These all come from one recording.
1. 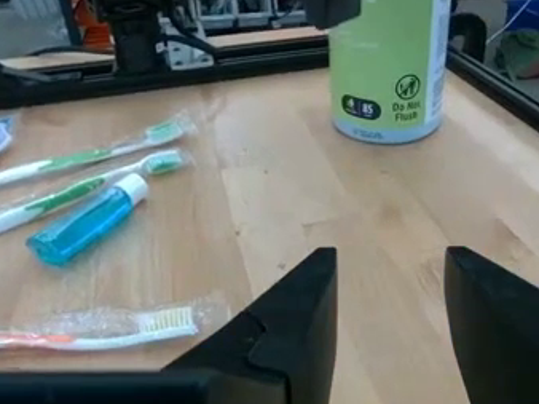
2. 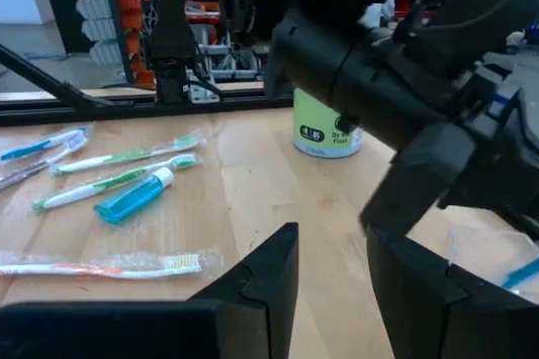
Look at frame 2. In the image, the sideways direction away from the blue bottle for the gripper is right.
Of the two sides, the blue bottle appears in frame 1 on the left.
